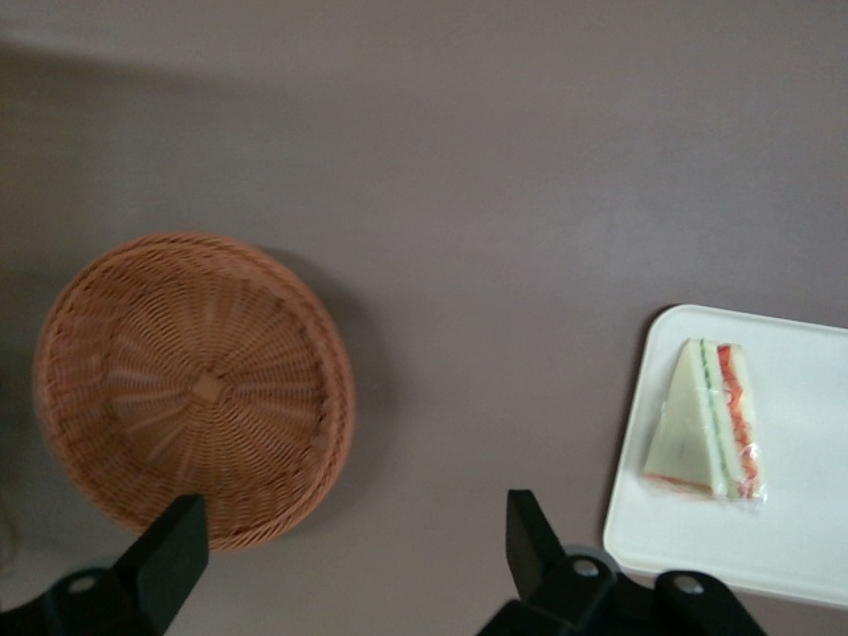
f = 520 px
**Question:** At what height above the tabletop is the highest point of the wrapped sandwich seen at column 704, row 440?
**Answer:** 2.8 centimeters

